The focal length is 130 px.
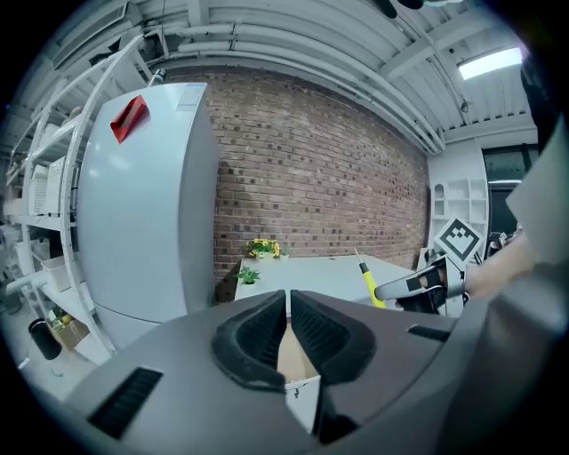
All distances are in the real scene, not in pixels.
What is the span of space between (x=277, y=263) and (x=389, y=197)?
1.482 m

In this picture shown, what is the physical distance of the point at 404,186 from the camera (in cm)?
141.7

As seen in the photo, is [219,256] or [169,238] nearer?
[169,238]

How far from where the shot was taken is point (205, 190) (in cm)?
57.5

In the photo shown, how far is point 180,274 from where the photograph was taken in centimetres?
31.6

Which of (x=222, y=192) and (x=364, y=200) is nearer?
(x=222, y=192)

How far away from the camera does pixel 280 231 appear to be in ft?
3.290

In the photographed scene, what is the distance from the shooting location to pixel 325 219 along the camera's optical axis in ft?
3.615

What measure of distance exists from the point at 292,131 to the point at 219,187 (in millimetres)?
717

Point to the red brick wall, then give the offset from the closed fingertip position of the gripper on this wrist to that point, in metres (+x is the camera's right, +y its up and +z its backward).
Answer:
(311, 169), offset (0.209, 0.516, -0.916)

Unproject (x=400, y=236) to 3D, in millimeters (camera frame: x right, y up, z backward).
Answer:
(1545, -141, -1463)

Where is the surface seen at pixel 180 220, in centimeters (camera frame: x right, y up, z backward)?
(-29.6, 1.5, -32.3)

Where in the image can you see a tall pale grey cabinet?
[151, 213]

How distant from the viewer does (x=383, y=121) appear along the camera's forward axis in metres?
1.246

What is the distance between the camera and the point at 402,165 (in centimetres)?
138.5

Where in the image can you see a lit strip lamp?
(489, 62)

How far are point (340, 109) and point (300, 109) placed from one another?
480 mm

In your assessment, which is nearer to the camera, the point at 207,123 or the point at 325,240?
the point at 207,123

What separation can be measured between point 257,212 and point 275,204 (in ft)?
0.467

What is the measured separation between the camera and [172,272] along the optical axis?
1.007 ft

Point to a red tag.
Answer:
(130, 117)
